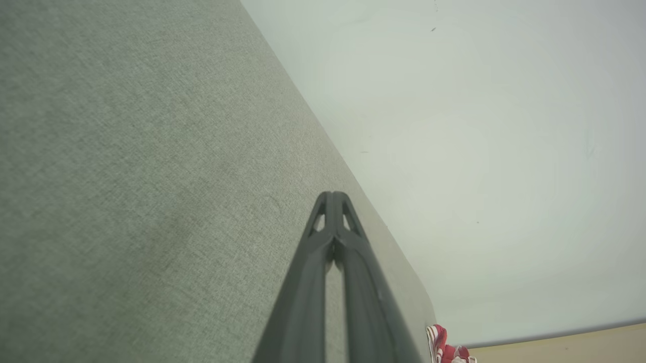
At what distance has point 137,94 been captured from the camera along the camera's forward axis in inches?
5.97

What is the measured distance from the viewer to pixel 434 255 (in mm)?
843

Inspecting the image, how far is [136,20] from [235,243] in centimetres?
18.0

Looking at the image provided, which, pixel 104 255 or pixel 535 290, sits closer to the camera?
pixel 104 255

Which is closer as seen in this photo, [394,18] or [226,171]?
[226,171]

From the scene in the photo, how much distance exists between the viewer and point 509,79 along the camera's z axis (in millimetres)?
505

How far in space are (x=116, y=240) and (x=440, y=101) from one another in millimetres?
616

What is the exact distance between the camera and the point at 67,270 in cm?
10.0

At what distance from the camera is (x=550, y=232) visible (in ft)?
2.388

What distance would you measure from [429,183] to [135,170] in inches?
26.77

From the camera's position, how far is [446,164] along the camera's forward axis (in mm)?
642

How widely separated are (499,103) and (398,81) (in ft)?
0.772

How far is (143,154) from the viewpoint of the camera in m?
0.142

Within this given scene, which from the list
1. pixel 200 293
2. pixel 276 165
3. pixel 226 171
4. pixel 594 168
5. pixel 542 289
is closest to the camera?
pixel 200 293

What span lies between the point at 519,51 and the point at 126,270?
2.232ft

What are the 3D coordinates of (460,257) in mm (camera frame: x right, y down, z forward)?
(474, 236, 836)

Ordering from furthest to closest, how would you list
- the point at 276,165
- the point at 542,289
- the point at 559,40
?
the point at 542,289, the point at 559,40, the point at 276,165

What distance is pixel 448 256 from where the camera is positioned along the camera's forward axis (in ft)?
2.758

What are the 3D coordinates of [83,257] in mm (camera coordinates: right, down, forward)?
(-110, 31, 106)

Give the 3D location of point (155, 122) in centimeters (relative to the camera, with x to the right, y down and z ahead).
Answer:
(-11.0, -4.5, 15.6)

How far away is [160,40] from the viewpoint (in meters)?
0.184

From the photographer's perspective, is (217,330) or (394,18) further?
(394,18)

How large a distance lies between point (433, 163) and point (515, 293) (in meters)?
0.703
